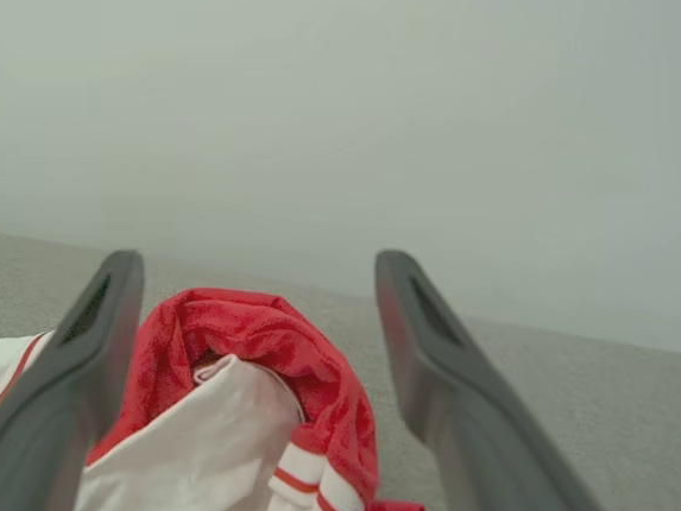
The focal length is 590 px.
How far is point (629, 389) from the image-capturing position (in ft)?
1.297

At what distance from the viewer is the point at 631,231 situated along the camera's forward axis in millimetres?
601

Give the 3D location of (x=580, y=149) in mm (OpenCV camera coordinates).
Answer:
(221, -100, 575)

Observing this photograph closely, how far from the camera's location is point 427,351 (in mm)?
84

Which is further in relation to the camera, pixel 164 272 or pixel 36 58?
pixel 36 58

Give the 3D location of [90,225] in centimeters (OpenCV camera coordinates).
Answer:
(-30.0, -3.6, 66.4)

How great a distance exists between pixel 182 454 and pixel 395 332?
13.1 centimetres

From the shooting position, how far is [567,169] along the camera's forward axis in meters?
0.584

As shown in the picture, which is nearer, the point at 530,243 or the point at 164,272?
the point at 164,272

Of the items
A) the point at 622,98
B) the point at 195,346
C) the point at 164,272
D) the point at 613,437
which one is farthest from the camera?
the point at 622,98

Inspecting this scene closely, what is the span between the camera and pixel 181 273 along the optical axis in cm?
44.6

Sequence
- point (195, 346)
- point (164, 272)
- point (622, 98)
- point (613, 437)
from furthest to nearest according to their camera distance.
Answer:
point (622, 98) > point (164, 272) > point (613, 437) > point (195, 346)

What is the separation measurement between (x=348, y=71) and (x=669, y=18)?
0.901 ft

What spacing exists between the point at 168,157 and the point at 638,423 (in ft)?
1.599

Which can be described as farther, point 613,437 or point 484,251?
point 484,251

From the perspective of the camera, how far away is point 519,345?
0.428 m

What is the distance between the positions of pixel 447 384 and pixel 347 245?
55.8 centimetres

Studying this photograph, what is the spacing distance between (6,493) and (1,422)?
0.034ft

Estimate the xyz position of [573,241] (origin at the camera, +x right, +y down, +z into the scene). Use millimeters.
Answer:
(227, -14, 611)

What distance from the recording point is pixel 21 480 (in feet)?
0.207

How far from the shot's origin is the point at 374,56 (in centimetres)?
55.7

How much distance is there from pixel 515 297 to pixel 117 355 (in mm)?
597

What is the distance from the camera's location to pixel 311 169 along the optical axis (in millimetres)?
608
